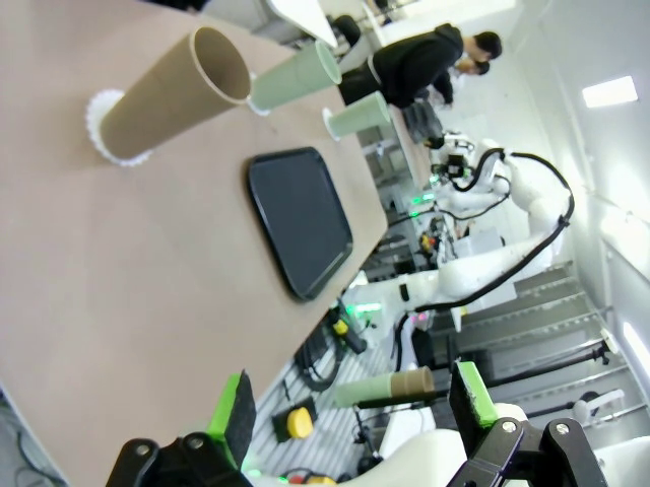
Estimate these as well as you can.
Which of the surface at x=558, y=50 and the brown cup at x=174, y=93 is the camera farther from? The surface at x=558, y=50
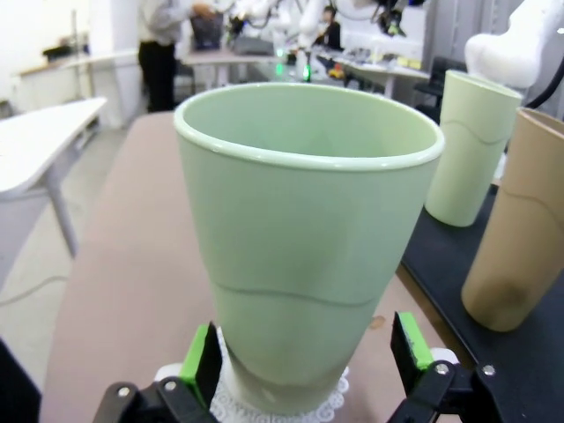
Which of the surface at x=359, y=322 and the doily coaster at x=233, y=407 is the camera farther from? The doily coaster at x=233, y=407
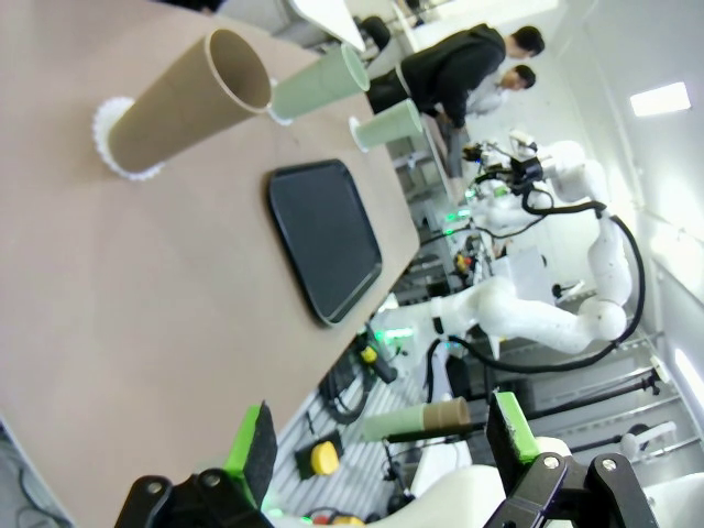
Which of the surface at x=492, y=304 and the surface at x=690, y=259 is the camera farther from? The surface at x=690, y=259
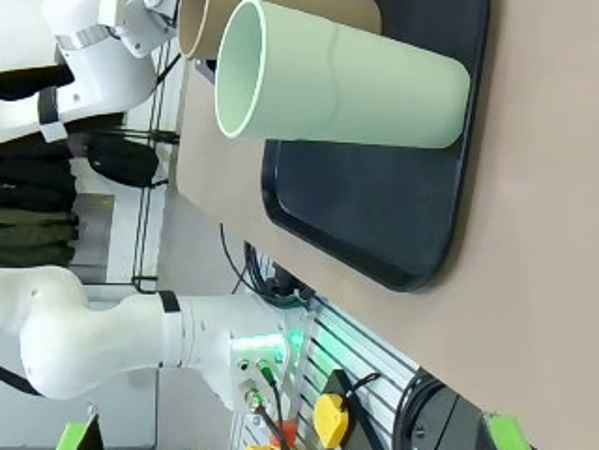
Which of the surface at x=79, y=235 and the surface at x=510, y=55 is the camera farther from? The surface at x=79, y=235
